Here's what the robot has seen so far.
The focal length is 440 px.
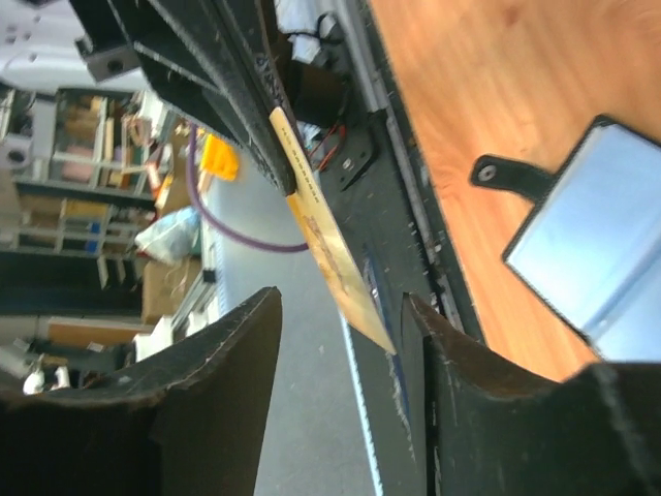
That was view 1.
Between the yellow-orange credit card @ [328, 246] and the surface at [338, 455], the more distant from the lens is the surface at [338, 455].
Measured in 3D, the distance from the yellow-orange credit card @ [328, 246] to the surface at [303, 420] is 39.1 centimeters.
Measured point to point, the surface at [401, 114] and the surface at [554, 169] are 18.0 centimeters apart.
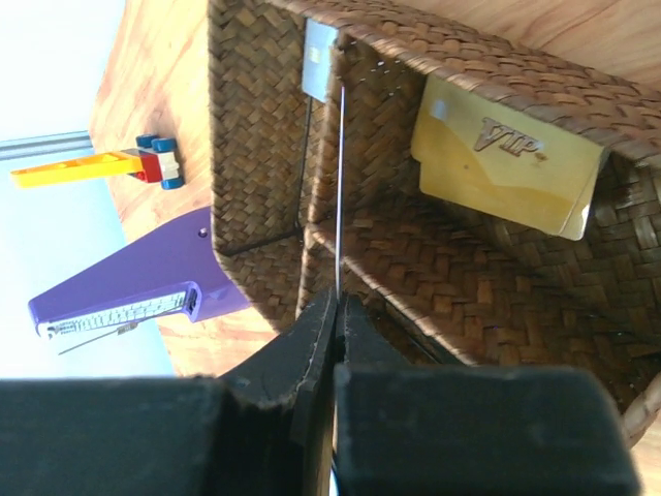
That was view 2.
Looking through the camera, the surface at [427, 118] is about 21.5 centimeters away.
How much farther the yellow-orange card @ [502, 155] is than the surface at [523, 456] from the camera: 15.9 centimeters.
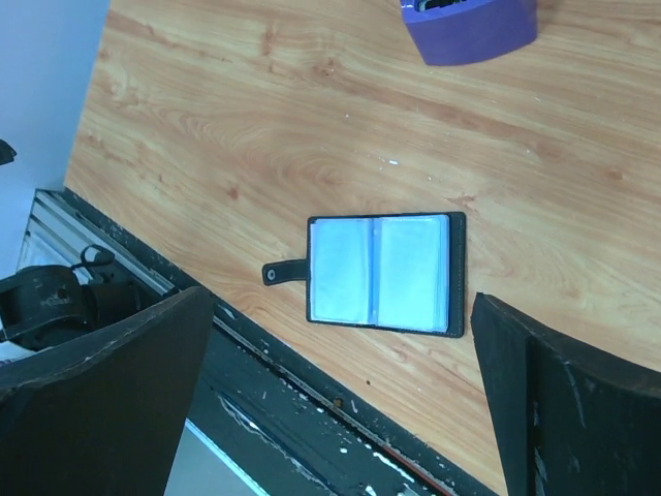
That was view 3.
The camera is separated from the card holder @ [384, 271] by 39.1 centimeters.
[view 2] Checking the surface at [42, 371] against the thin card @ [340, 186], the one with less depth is the thin card @ [340, 186].
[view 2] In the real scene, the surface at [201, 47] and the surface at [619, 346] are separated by 42.1 centimeters, point to point.
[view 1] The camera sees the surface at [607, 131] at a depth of 22.9 centimeters.
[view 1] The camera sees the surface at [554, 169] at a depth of 26.1 centimeters.
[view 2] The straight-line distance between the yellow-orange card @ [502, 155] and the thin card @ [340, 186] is 7.2 centimeters.
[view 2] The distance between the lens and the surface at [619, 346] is 18.0 centimeters.
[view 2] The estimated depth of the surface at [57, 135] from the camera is 94.1 centimeters.
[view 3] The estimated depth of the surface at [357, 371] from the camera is 41.5 centimeters.
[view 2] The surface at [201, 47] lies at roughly 42.9 centimeters from the camera.
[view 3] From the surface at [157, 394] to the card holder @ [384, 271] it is 29.4 centimeters.
